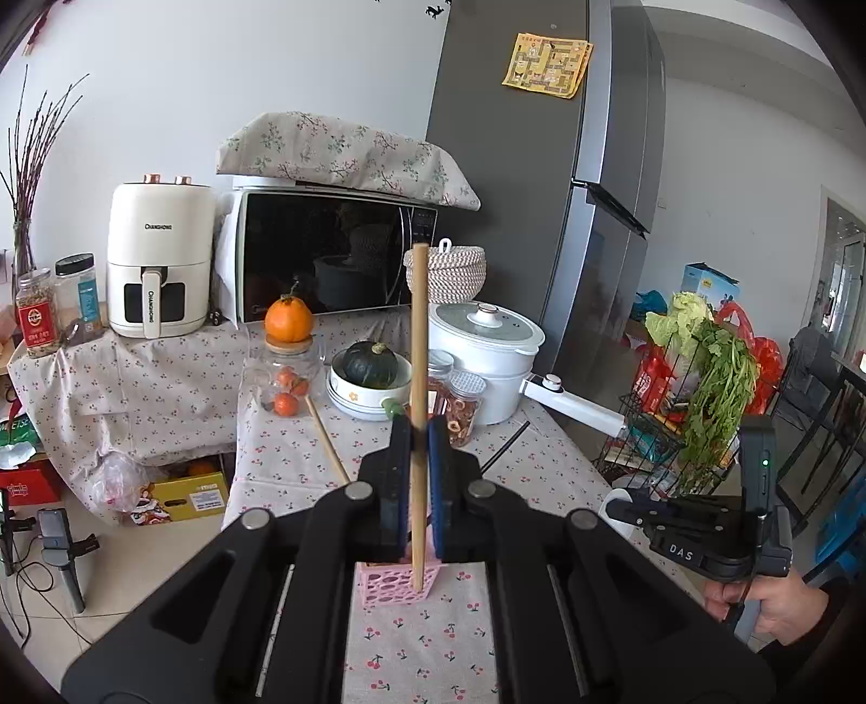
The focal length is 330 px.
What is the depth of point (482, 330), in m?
0.572
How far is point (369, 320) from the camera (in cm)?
80.4
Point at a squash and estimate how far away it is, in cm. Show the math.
Position in the image: (368, 363)
Opposite edges: (342, 364), (397, 364)
Span in pixels = 397 - 342 = 55 px
Actual span ≈ 9.6 cm
Distance from the camera = focal length × actual span / span in pixels = 330 × 9.6 / 55 = 57.6 cm
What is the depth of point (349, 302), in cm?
71.1
